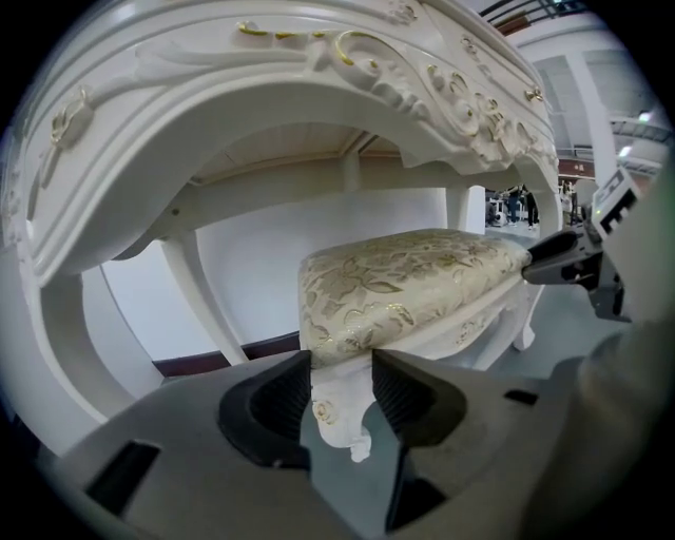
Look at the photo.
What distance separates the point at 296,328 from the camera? 0.560 meters
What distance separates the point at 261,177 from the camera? 0.304 meters
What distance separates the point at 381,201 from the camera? 0.506 meters
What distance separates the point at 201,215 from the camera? 0.287 meters
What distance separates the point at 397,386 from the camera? 0.069 meters
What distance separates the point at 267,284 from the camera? 0.485 meters
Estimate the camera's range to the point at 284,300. 0.516 meters
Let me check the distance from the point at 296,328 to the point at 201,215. 0.466 meters
